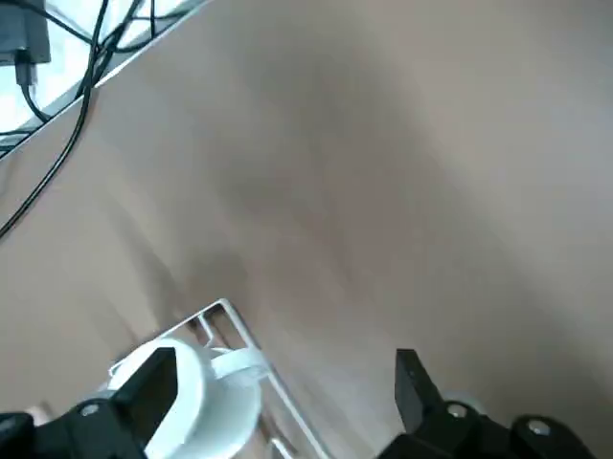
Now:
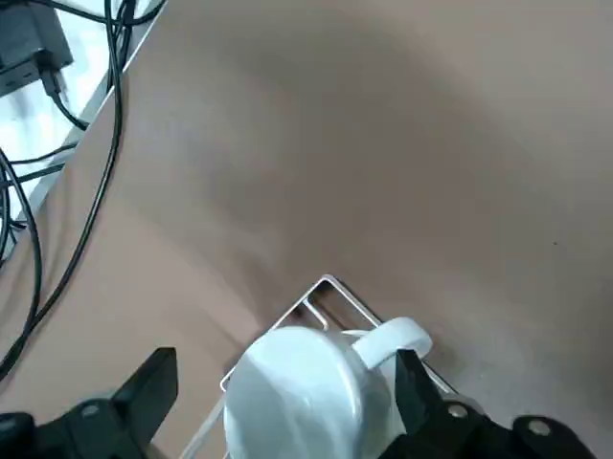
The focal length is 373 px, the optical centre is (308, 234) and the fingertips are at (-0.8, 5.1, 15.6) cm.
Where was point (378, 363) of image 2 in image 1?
[226, 375]
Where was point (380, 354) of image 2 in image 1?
[231, 369]
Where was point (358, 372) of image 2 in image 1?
[209, 380]
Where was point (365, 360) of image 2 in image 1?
[217, 371]
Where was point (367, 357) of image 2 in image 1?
[218, 370]
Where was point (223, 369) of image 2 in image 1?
[116, 358]
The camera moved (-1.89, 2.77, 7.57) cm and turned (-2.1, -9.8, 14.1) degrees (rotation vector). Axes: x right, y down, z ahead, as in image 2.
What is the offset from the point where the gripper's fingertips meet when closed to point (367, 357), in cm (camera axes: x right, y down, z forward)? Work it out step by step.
Match in image 1: (218, 370)
Lens distortion: small
Without the rotation = (218, 370) rotated by (2.1, 9.8, -14.1) degrees = (316, 362)
Parallax in x = 316 - 367 = -51 px
Pixels from centre = 316 - 308 = 8 px
Depth = (focal length * move right - pixels from centre * move ahead) / parallax = (373 * (-1.89) - 8 * 7.57) / (-51) = (-704.97 - 60.56) / (-51) = -765.53 / (-51) = 15.0 cm
Right of the camera = (x - centre x) * depth / focal length = (367 - 308) * 15.0 / 373 = 2.4 cm
Down from the camera = (y - centre y) * depth / focal length = (357 - 234) * 15.0 / 373 = 4.9 cm
Offset = (right, down, depth) - fingertips = (2.4, 4.9, 15.0) - (-0.8, 5.1, 15.6) = (3.2, -0.2, -0.6) cm
Between the fingers? maybe
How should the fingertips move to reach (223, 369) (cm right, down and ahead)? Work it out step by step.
Match in image 1: (116, 358)
Lens distortion: small
Without the rotation = (116, 358) rotated by (2.1, 9.8, -14.1) degrees = (223, 368)
Parallax in y = 368 - 369 = -1 px, too small to triangulate
Estimated depth: about 31.4 cm
Right of the camera = (x - centre x) * depth / focal length = (223 - 308) * 31.4 / 373 = -7.2 cm
Down from the camera = (y - centre y) * depth / focal length = (369 - 234) * 31.4 / 373 = 11.4 cm
Offset = (right, down, depth) - fingertips = (-7.2, 11.4, 31.4) - (-0.8, 5.1, 15.6) = (-6.4, 6.3, 15.8) cm
Between the fingers? no
